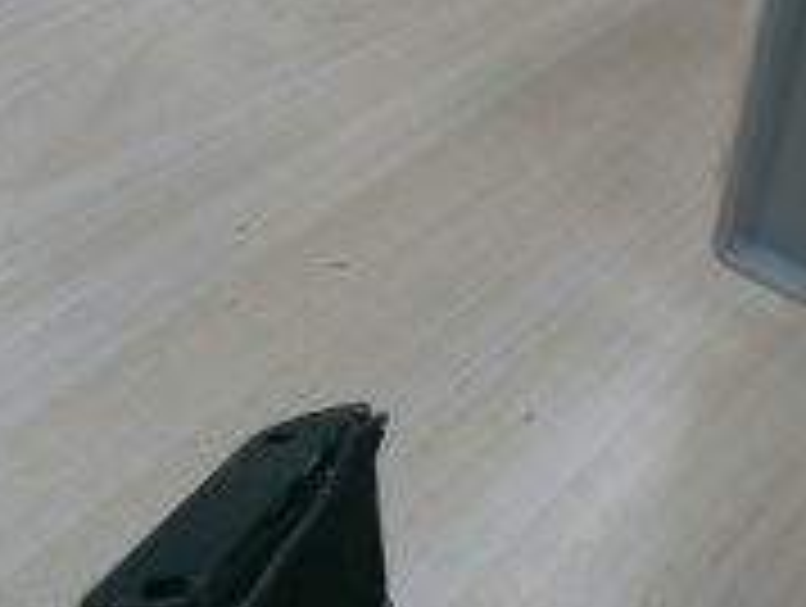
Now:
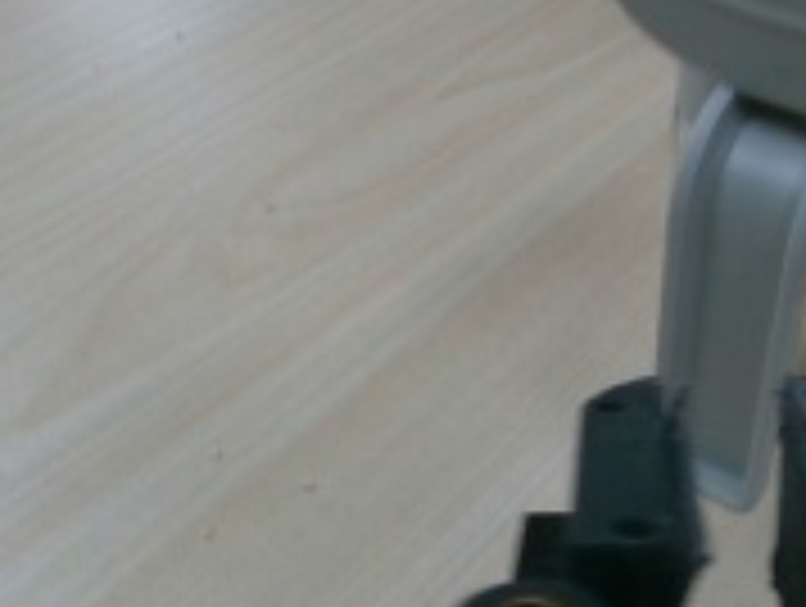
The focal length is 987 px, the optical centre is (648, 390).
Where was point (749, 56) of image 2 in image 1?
out of view
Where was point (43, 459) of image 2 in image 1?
[55, 214]
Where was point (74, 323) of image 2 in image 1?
[91, 85]
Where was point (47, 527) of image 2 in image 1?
[58, 280]
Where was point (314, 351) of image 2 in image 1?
[348, 133]
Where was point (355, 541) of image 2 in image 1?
[387, 320]
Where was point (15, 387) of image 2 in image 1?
[26, 142]
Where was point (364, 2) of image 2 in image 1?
out of view
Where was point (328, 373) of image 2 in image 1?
[362, 155]
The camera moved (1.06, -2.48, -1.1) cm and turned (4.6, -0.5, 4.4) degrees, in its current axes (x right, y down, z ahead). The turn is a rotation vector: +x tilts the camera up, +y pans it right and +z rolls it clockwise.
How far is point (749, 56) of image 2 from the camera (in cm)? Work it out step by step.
Same point in image 1: out of view, so can't triangulate
Depth by eye ≈ 13.5 cm
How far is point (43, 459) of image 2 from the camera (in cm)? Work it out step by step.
Same point in image 1: (55, 214)
Lens distortion: small
Without the rotation = (55, 214) rotated by (-4.6, 0.5, -4.4) degrees = (63, 340)
Disparity in y = 340 - 459 = -119 px
Pixels from centre = 340 - 390 = -50 px
Depth = (focal length × move down - pixels from centre × move ahead) / disparity = (987 × (-2.48) - (-50) × (-1.1)) / (-119) = (-2447.76 - 55) / (-119) = -2502.76 / (-119) = 21.0 cm
